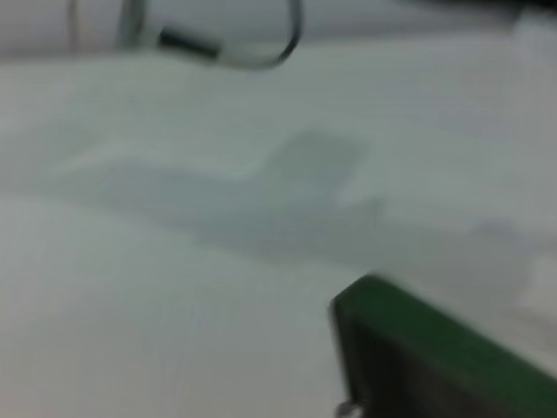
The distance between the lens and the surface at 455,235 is 43.9 centimetres.
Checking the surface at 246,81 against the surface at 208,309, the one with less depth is the surface at 208,309.
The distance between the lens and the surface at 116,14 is 68.6 centimetres.
